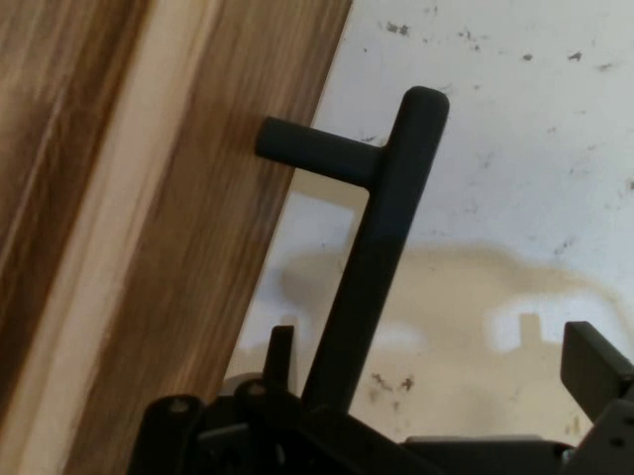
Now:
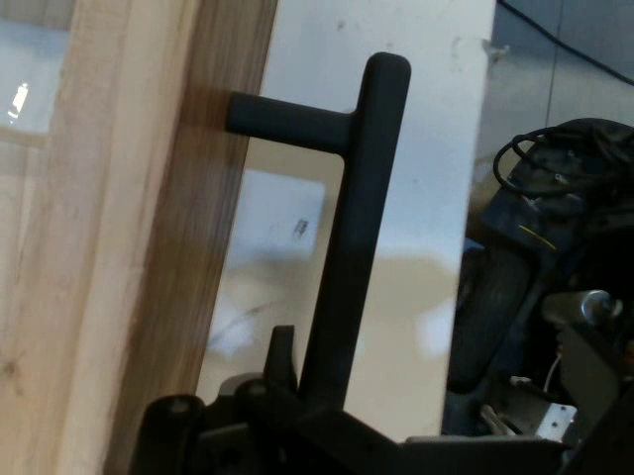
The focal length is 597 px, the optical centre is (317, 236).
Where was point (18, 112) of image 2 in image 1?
out of view
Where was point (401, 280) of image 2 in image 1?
out of view
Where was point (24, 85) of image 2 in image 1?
out of view
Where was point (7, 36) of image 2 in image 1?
out of view
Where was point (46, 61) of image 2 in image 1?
out of view
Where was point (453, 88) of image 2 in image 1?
out of view
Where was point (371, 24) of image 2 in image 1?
out of view
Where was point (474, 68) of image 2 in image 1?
out of view
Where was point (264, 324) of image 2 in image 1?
out of view
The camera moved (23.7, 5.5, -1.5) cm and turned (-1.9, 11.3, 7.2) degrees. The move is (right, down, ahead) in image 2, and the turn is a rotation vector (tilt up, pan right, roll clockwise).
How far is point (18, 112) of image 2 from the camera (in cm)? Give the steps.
In image 1: out of view, so can't triangulate
Depth ≈ 26.2 cm
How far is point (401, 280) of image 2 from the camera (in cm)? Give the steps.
In image 1: out of view, so can't triangulate
Depth ≈ 25.2 cm
